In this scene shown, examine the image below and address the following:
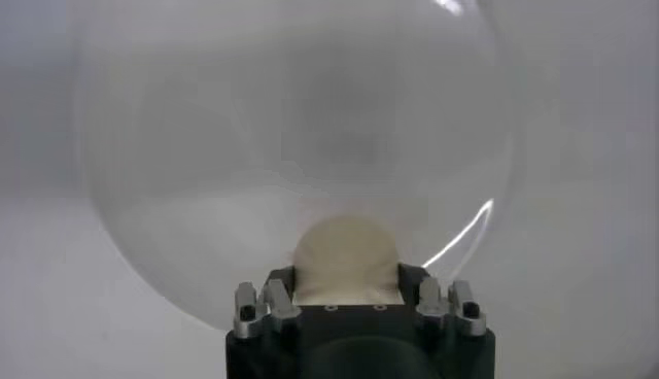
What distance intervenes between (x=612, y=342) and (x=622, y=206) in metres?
0.140

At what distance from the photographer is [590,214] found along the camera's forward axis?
0.322m

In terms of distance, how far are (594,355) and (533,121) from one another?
0.815ft

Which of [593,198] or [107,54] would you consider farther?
[593,198]

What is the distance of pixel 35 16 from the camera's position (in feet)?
0.749

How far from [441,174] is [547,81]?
0.131m

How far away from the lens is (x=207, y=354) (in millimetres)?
267

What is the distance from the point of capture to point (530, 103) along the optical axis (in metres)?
0.296

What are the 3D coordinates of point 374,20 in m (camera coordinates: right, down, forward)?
(0.032, -0.135, 0.258)

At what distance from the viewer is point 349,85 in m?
0.263

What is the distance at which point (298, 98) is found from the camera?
0.258m

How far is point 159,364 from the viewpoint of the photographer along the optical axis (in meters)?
0.262

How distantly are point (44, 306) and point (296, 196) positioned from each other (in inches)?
7.88

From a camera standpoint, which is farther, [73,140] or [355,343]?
[73,140]

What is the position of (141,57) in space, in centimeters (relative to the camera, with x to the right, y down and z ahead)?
(-13.0, -9.5, 23.0)

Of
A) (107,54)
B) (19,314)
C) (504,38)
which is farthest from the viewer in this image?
(504,38)

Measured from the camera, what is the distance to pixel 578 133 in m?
0.310

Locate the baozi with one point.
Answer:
[347,257]
